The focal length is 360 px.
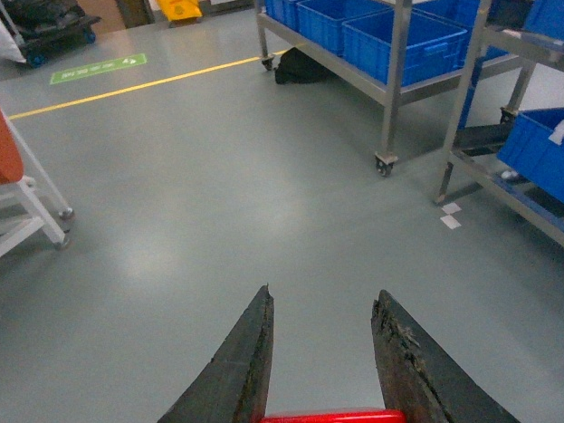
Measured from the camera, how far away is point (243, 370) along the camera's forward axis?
69mm

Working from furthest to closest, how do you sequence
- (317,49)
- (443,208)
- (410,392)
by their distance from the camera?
(317,49), (443,208), (410,392)

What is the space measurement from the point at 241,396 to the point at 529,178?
1355 mm

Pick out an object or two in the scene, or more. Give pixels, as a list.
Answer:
- red block (324, 416)

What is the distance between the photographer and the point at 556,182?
3.510 ft

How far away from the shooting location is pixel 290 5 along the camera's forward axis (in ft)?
6.615

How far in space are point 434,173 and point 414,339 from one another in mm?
1697

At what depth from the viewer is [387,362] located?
86mm

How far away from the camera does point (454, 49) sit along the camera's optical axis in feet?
4.678

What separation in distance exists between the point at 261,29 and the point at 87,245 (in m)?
1.826

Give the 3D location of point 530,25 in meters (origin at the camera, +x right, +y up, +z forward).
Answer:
(0.663, 0.496, 0.954)

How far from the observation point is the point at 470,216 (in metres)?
1.411

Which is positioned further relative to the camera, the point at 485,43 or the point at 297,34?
the point at 297,34

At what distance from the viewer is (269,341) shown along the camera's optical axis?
0.306 feet

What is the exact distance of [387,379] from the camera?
0.086m

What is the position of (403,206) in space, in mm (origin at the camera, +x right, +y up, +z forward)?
(503, 22, 1491)

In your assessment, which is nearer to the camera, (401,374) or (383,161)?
(401,374)

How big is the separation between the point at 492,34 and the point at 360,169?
792 millimetres
